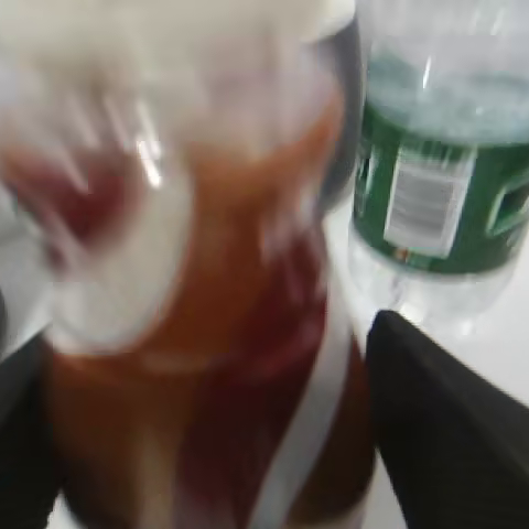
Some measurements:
is the gripper right of the bottle near (x=473, y=82)
Answer in JSON. Answer: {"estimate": false}
distance from camera to the bottle near (x=473, y=82), in cm? Answer in JSON. Answer: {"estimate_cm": 13.9}
